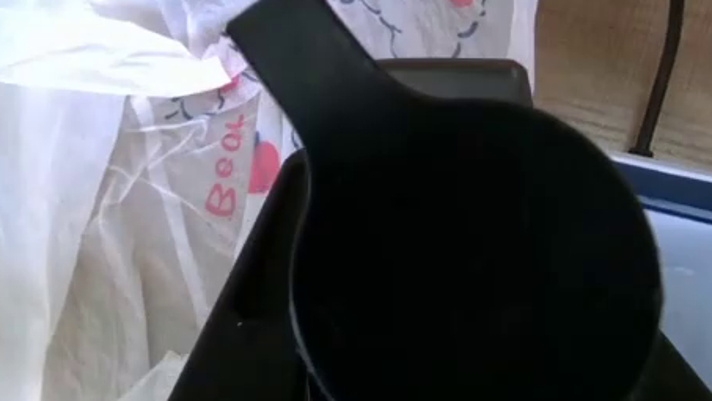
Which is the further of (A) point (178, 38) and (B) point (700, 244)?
(A) point (178, 38)

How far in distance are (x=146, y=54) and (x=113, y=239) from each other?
10.2 cm

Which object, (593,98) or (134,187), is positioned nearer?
(593,98)

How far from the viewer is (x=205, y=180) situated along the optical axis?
27.2 cm

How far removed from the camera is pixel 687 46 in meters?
0.208

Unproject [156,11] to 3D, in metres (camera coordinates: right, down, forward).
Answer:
(-0.092, -0.088, 0.234)

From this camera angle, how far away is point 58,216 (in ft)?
0.891

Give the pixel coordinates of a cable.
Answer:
(675, 18)

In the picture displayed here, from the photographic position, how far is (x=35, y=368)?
27.3 centimetres

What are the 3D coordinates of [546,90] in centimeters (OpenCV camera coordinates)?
(8.4, -4.9, 22.6)

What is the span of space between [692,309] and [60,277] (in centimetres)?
28.9

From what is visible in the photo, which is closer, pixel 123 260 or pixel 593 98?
pixel 593 98

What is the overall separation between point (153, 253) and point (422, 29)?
7.14 inches

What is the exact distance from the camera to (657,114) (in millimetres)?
206

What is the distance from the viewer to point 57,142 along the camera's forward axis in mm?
258

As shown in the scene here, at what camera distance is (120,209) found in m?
0.279

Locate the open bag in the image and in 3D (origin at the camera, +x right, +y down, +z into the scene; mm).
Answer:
(58, 222), at (-158, 11, 273)

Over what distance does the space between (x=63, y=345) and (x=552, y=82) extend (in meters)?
0.286

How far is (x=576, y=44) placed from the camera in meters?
0.223
